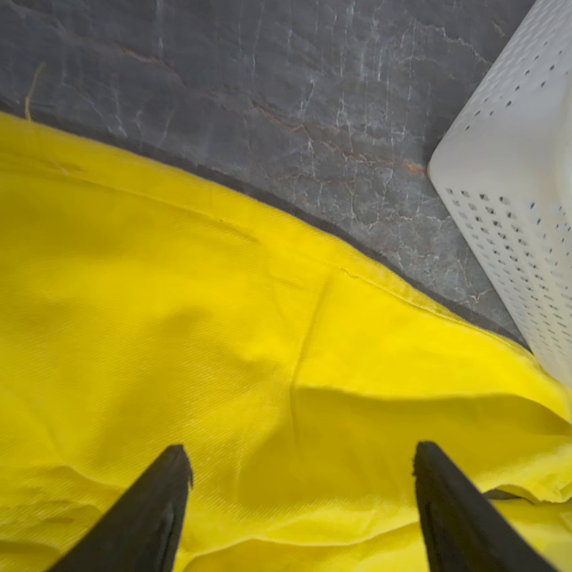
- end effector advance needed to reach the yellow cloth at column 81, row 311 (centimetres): 5.8
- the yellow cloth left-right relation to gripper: left
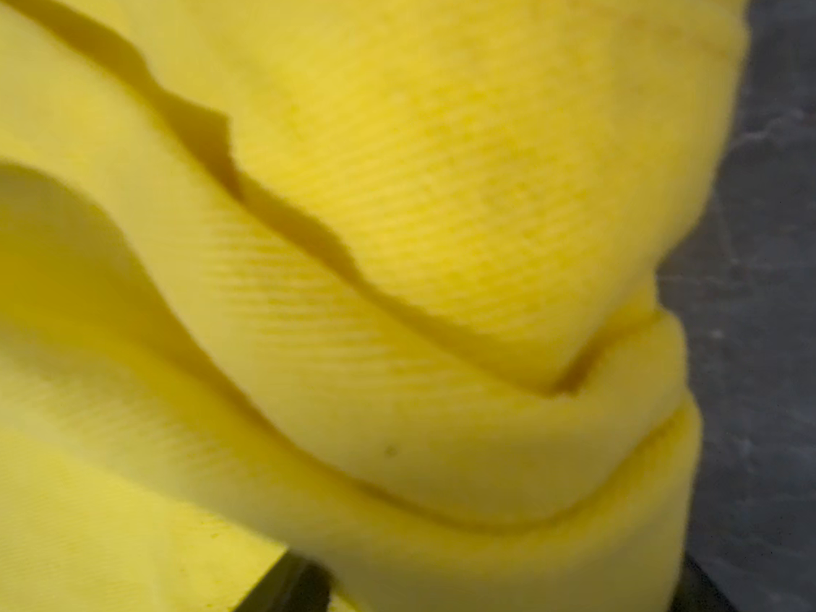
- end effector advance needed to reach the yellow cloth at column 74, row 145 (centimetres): 1.9
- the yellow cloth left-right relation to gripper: left
